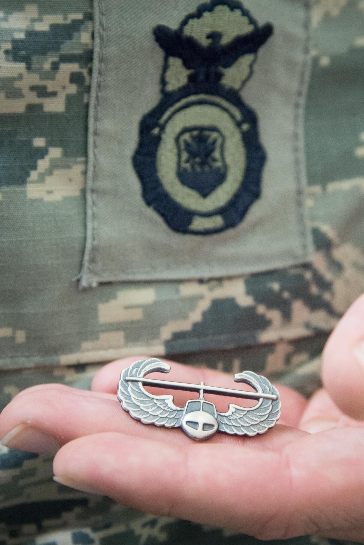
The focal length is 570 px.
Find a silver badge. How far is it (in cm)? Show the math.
Position in the image: (198, 408)
Edges: (117, 392), (280, 414)
Size in pixels = √((280 - 117)² + (414 - 392)²) = 164 px
Real size ≈ 3.8 cm
Distance from the camera = focal length × real size / size in pixels = 570 × 3.8 / 164 = 13.2 cm
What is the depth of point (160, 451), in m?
0.12
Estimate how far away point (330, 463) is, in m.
0.12
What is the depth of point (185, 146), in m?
0.16
